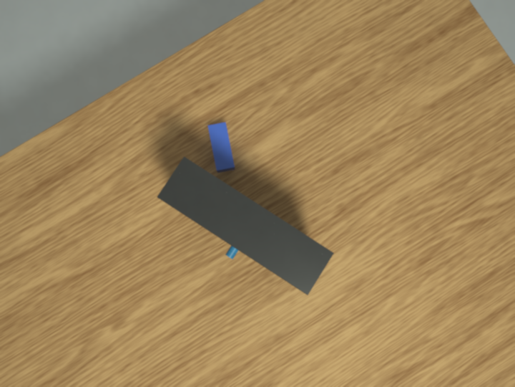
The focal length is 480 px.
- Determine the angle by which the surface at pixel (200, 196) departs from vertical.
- About 90 deg.
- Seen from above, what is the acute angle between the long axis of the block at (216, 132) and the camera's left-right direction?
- About 79 deg.
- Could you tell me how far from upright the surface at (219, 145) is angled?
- About 90 deg.
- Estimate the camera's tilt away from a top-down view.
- About 6 deg.
